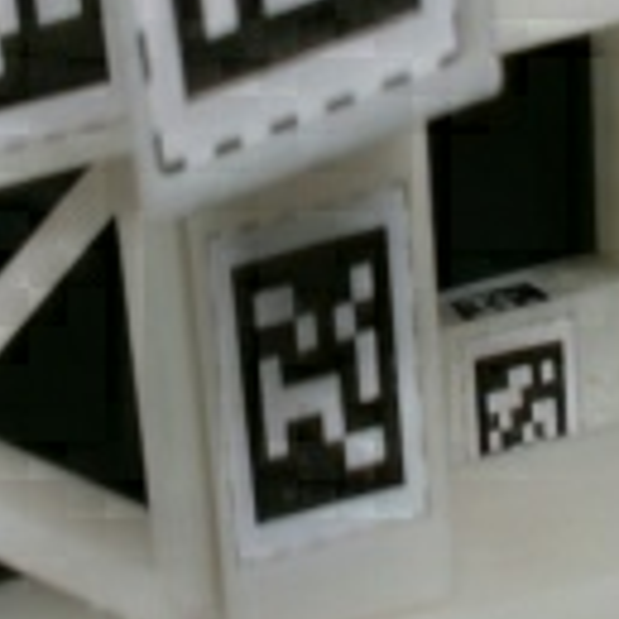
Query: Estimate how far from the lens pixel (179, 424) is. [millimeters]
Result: Depth: 109mm.
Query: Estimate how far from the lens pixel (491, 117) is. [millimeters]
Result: Depth: 189mm.
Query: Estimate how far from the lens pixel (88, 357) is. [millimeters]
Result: Depth: 194mm.
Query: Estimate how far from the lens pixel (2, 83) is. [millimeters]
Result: Depth: 93mm.
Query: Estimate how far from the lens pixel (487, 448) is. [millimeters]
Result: Depth: 175mm.
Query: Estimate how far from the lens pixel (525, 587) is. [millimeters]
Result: Depth: 107mm.
